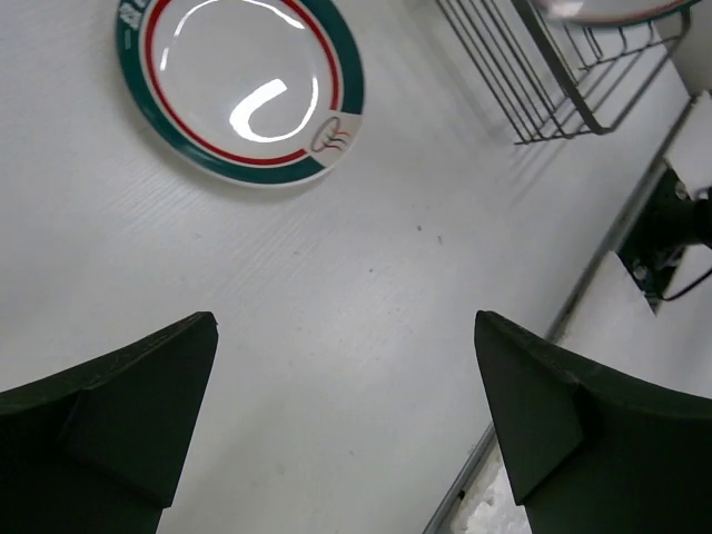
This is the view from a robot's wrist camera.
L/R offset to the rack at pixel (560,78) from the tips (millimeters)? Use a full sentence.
Taken left-right from the claw, the rack at pixel (560,78) is located 188 mm to the right.
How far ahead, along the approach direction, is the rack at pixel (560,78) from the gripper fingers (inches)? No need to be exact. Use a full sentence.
Measured along the approach axis, the fingertips are short of the rack at pixel (560,78) by 12 in.
